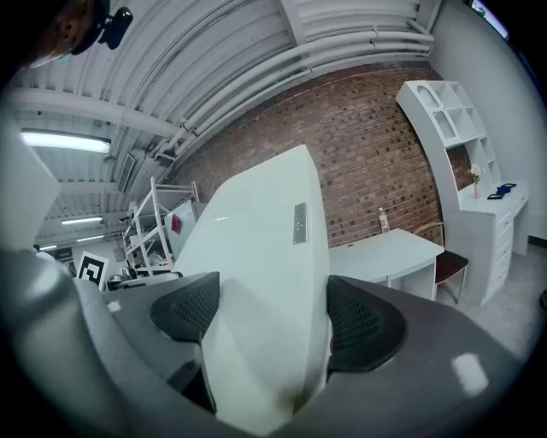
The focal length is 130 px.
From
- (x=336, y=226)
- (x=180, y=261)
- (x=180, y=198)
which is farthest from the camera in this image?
(x=180, y=198)

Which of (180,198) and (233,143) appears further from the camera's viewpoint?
(180,198)

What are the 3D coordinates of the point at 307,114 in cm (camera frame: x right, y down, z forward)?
(35.4, -104.4, 112.4)

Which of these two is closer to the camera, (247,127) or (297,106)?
(297,106)

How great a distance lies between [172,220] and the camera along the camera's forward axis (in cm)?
100.9

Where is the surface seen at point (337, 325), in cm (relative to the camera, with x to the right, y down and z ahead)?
(4.0, 6.9, 6.2)

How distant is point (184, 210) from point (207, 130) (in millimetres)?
1108

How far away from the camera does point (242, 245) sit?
11.3 cm

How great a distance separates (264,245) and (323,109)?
154.4cm

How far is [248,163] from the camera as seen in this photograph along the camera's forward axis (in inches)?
55.65

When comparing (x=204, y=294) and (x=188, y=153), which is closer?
(x=204, y=294)

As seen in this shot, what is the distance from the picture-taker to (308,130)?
3.738ft

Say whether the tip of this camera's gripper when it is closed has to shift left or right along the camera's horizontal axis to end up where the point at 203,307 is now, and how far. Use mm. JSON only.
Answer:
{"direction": "left", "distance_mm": 36}

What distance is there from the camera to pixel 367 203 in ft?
3.321

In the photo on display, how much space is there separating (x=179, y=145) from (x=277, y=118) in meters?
1.434

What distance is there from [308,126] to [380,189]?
0.924 metres

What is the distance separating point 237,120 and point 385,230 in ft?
6.751

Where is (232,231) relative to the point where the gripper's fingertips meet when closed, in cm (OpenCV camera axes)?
(-3.4, -3.6, 2.1)

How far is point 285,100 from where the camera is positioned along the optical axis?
1185mm

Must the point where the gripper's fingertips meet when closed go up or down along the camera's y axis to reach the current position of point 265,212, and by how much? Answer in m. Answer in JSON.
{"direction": "up", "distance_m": 0.055}

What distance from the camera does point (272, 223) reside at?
0.112m

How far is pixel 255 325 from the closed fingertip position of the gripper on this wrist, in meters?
0.043

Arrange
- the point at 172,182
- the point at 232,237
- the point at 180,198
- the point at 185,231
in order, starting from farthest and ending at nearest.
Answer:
1. the point at 172,182
2. the point at 180,198
3. the point at 185,231
4. the point at 232,237

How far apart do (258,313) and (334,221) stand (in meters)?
1.213

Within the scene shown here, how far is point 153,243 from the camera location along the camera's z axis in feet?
5.944

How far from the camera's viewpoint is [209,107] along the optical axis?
107.4cm

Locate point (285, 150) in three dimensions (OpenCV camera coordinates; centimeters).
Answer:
(12.2, -65.5, 124.8)
